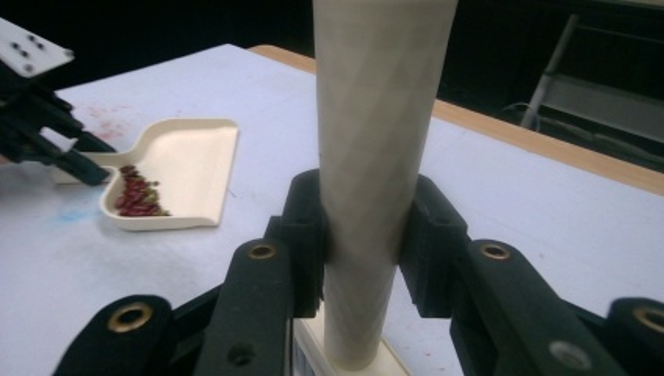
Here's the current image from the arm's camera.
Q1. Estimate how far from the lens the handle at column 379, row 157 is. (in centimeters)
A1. Approx. 7.0 cm.

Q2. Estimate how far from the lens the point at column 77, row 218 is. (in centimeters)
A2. Approx. 30.9 cm.

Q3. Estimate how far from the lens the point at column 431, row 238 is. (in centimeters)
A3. Approx. 7.6 cm.

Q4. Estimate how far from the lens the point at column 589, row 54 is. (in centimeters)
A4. Approx. 132.6 cm.

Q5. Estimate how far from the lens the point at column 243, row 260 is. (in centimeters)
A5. Approx. 6.7 cm.

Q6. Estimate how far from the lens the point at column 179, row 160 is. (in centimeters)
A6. Approx. 38.2 cm.

